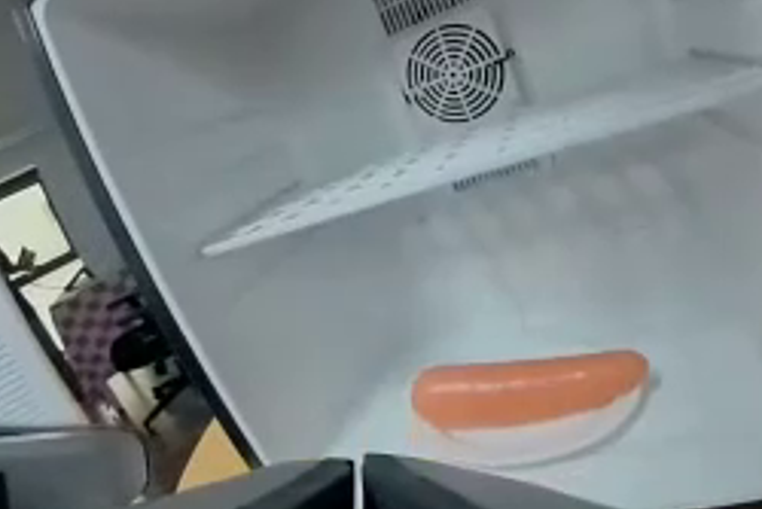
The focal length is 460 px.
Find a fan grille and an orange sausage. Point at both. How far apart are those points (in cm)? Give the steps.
Fan grille: at (452, 71), depth: about 36.0 cm
Orange sausage: at (452, 397), depth: about 33.6 cm
Gap in the image plane: about 25.7 cm
Depth gap = 36.0 - 33.6 = 2.4 cm
Distance = sqrt(gap in the image plane^2 + depth gap^2) = sqrt(25.7^2 + 2.4^2) = 25.8 cm
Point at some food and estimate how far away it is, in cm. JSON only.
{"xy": [547, 409], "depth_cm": 30.7}
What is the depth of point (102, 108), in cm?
27.1
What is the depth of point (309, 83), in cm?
41.6
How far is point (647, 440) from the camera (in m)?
0.251
